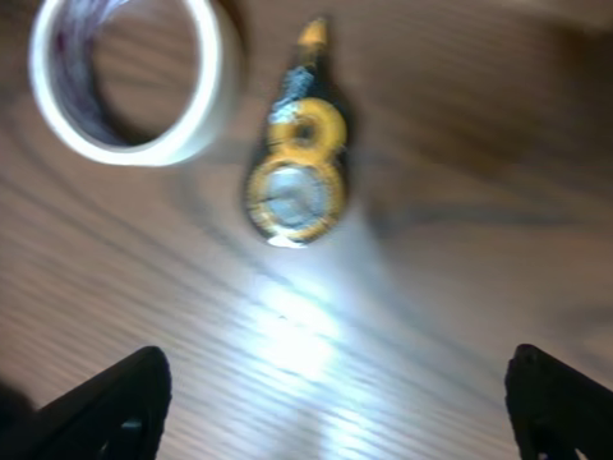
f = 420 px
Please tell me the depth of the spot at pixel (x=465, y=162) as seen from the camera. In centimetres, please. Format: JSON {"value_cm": 17.5}
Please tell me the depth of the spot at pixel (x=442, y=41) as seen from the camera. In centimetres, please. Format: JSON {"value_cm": 17.3}
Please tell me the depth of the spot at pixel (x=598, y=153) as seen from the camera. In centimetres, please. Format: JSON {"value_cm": 16.2}
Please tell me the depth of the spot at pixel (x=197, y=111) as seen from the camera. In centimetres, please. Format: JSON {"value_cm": 17.9}
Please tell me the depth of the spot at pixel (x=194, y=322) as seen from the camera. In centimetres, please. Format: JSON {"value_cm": 21.6}
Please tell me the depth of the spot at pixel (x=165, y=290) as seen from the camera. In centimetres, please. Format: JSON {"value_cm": 21.9}
